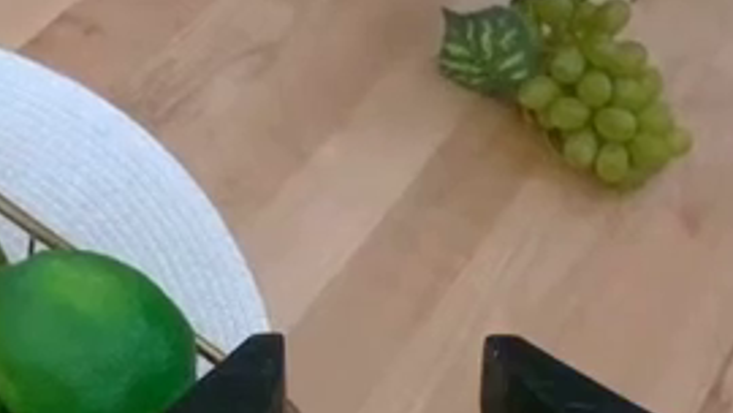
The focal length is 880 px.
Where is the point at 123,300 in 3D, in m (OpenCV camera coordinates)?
(-0.066, 0.025, 0.232)

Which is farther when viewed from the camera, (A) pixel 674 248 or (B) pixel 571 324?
(A) pixel 674 248

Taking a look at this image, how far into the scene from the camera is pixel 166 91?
1.425 feet

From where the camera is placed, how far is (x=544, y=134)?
493 millimetres

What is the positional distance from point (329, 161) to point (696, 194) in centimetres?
21.7

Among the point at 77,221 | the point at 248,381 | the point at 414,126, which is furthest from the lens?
the point at 414,126

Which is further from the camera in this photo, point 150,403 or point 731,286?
point 731,286

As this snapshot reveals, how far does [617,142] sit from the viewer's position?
0.470m

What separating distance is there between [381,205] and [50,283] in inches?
9.37

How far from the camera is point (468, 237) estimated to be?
0.457 meters

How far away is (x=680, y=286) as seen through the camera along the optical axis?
486 mm

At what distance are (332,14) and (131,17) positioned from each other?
10.9 centimetres

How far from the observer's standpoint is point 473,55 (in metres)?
0.470

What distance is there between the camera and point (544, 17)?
462 millimetres

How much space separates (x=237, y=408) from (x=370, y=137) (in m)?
0.385

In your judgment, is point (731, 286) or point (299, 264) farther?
point (731, 286)

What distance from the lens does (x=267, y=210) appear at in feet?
1.401

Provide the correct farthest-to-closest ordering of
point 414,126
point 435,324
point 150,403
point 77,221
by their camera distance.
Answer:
point 414,126, point 435,324, point 77,221, point 150,403

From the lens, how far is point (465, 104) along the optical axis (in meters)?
0.488

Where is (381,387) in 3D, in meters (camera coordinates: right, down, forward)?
(0.006, 0.084, 0.410)

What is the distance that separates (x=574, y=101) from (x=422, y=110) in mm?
79

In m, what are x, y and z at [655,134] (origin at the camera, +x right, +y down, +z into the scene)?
(0.148, -0.037, 0.468)

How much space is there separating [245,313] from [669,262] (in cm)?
23.7
